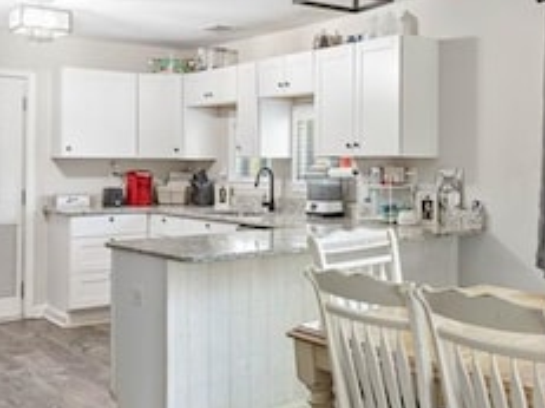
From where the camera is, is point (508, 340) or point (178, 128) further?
point (178, 128)

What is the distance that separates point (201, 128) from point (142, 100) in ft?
1.77

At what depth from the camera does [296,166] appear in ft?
19.2

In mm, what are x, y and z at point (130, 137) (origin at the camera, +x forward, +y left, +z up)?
(6576, 1127, 578)

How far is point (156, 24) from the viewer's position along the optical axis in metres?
5.88

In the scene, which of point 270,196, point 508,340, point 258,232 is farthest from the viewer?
point 270,196

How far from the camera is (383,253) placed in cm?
288

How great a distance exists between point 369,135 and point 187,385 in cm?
196

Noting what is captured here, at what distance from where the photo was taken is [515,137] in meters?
3.97

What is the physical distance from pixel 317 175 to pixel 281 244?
6.30ft

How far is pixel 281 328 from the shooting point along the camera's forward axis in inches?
147

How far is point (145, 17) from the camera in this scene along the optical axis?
5.59 m

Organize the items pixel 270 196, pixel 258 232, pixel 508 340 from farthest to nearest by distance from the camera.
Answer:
pixel 270 196 > pixel 258 232 > pixel 508 340

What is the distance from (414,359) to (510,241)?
7.43 feet

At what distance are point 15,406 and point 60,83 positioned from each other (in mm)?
2966

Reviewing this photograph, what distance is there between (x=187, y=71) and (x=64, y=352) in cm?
268

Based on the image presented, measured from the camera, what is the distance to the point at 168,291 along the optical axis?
3357mm

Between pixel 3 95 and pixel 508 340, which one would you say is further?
pixel 3 95

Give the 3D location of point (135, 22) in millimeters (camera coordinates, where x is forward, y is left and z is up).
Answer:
(5786, 975, 1384)

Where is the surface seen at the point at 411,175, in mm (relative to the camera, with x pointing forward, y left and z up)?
(4758, -936, 190)

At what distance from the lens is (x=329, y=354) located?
91.0 inches

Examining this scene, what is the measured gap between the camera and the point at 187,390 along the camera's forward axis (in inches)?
135

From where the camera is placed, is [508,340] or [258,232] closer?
[508,340]
